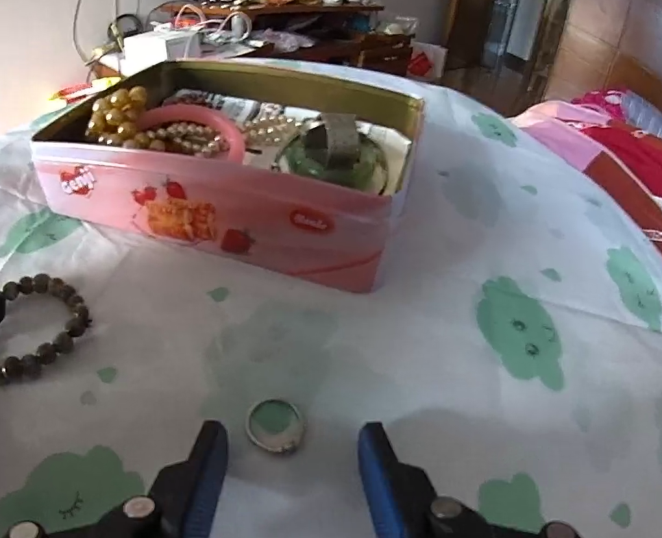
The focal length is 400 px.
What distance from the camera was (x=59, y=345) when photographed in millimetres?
127

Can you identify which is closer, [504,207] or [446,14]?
[504,207]

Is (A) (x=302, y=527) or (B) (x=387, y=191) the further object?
(B) (x=387, y=191)

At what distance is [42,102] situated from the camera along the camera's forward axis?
106.6 centimetres

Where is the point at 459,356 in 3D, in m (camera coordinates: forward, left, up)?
(0.154, -0.053, -0.034)

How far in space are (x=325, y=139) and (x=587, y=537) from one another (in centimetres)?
21.7

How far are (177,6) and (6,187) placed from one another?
1.379 m

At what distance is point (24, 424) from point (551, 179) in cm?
36.5

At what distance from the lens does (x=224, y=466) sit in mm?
101

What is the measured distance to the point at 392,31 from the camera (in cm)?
163.9

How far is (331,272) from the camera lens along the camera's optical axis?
0.167 meters

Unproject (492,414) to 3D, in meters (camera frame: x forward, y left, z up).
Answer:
(0.135, -0.063, -0.053)

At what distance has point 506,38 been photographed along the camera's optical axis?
358.3cm

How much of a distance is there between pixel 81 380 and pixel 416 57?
271.8cm

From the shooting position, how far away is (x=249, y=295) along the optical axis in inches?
6.39

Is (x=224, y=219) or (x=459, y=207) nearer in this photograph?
(x=224, y=219)

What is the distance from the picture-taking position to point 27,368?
0.390 feet

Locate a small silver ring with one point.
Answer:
(275, 425)
